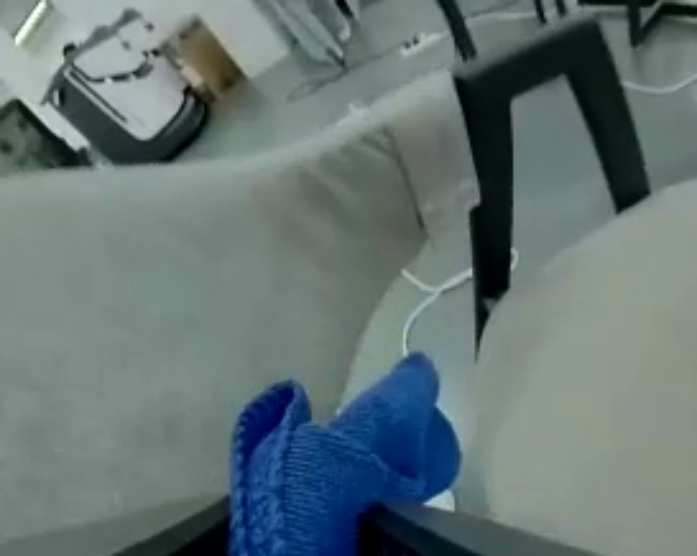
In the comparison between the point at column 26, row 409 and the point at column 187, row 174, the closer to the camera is the point at column 26, row 409.
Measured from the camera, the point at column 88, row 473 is 11.9 centimetres away.
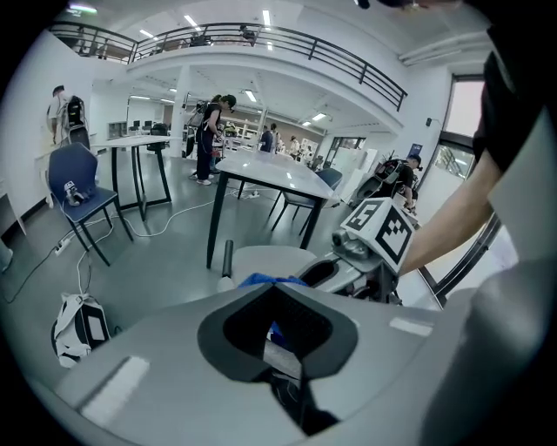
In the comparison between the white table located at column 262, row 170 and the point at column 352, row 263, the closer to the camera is the point at column 352, row 263.
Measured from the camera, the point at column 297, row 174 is 80.6 centimetres away.
